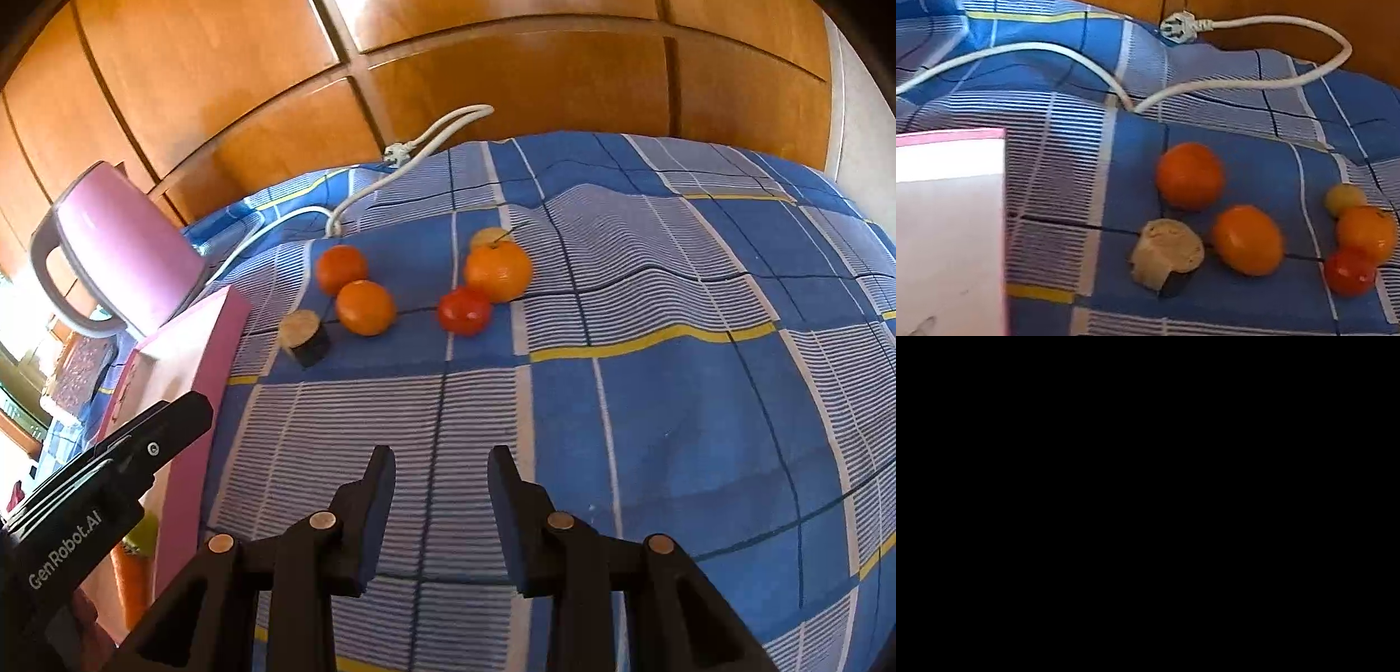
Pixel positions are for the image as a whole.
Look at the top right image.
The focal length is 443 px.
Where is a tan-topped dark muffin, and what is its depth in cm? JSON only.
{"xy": [1168, 253], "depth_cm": 20.4}
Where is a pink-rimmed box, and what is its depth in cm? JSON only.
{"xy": [942, 252], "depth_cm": 20.2}
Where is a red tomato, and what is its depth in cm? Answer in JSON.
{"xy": [1349, 271], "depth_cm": 22.6}
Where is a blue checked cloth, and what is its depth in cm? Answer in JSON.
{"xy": [1231, 321], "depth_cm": 21.1}
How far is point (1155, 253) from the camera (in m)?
0.20
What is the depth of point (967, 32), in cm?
38.0
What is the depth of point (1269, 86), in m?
0.27
